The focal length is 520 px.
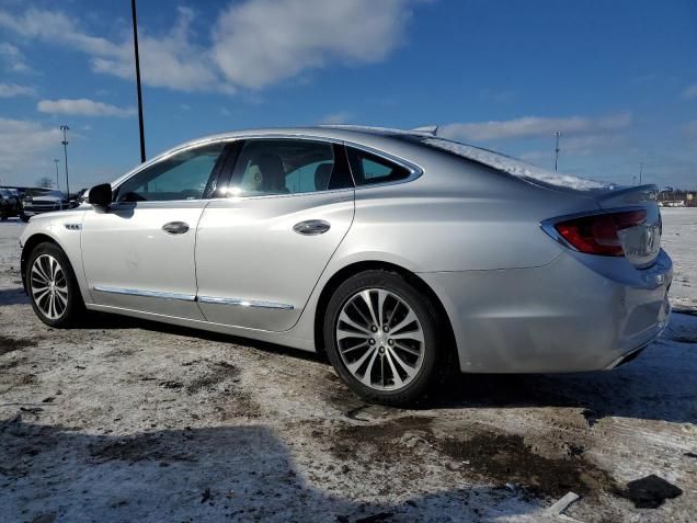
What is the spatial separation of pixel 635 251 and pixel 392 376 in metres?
1.33

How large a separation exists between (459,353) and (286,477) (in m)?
1.04

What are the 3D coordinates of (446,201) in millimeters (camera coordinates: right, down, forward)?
(494, -304, 2595)

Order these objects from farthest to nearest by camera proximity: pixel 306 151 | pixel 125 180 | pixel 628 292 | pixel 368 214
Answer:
1. pixel 125 180
2. pixel 306 151
3. pixel 368 214
4. pixel 628 292

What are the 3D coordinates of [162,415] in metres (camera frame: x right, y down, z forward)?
(-0.93, 0.77, 2.58)

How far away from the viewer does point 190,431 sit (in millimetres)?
2415

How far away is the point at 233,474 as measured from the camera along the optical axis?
203 cm

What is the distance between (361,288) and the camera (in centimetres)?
276

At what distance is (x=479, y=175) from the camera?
2.61m

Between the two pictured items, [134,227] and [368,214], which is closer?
[368,214]

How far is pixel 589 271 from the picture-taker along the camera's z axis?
2.29 metres

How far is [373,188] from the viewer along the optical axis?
9.37 feet

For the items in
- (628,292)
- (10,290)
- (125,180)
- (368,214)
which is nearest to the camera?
(628,292)

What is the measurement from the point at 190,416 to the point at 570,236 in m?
2.02

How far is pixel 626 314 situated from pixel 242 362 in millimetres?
2299

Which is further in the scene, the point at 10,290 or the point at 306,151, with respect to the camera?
the point at 10,290

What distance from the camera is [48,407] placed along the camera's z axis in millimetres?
2671

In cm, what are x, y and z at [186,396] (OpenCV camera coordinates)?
(-89, 74, 284)

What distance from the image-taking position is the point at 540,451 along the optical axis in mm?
2255

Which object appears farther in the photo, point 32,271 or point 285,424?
point 32,271

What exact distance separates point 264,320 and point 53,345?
179 cm

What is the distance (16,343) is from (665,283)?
169 inches

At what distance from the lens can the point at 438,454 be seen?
2.21 meters
